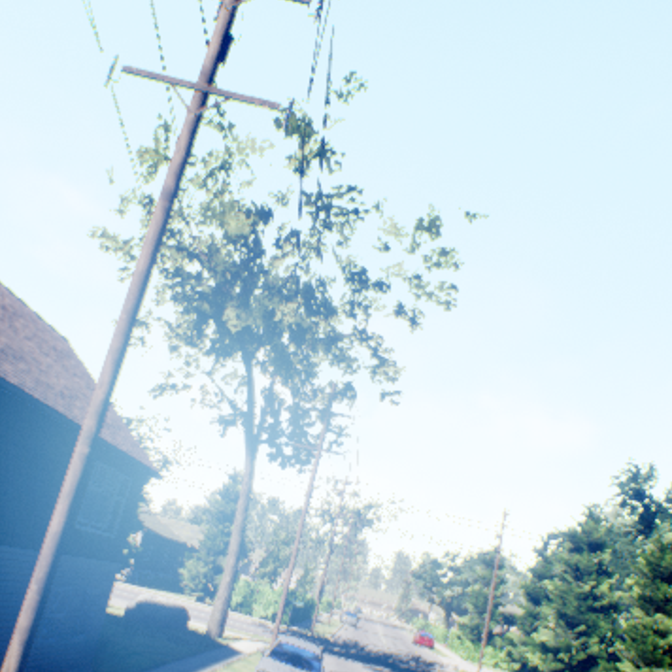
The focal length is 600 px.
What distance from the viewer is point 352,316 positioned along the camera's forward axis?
2935 cm

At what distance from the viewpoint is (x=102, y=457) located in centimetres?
1748

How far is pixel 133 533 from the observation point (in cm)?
4705

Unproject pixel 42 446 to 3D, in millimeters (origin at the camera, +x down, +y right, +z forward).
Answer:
(2810, -7387, 14334)

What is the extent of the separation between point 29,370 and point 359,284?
1535 cm

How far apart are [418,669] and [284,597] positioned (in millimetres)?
17403

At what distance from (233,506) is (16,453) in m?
34.5

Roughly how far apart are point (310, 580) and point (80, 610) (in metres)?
61.5

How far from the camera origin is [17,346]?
15.5m

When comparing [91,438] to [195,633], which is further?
[195,633]

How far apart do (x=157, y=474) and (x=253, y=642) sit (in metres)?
11.6

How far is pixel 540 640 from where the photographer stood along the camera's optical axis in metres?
37.0

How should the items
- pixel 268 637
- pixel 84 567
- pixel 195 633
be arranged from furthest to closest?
pixel 268 637 > pixel 195 633 > pixel 84 567

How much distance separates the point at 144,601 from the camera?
25.3 metres

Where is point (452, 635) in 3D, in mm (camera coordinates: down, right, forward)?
(35067, 13468, 66636)

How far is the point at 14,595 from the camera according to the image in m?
13.7

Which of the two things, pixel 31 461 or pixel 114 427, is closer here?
pixel 31 461

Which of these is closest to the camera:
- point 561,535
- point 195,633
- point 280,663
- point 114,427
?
point 280,663

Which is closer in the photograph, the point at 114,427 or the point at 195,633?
the point at 114,427

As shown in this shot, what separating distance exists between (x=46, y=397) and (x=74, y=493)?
927 centimetres

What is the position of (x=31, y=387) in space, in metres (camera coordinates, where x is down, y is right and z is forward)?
(1.28, -7.21, 13.67)

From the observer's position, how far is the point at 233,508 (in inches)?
1817

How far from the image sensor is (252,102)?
8.23 meters
